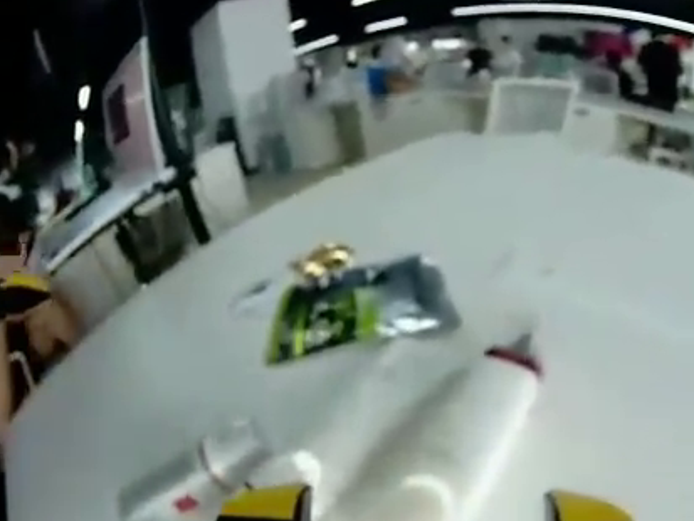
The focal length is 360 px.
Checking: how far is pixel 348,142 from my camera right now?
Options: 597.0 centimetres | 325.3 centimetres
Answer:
325.3 centimetres
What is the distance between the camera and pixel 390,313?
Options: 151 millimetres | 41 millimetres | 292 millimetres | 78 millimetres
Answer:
292 millimetres
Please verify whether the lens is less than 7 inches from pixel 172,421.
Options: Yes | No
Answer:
No
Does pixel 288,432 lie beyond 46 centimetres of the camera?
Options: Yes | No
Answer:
No
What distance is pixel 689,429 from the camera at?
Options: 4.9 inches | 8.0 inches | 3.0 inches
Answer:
4.9 inches
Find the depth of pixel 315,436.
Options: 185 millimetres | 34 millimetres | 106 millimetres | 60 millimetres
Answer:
185 millimetres
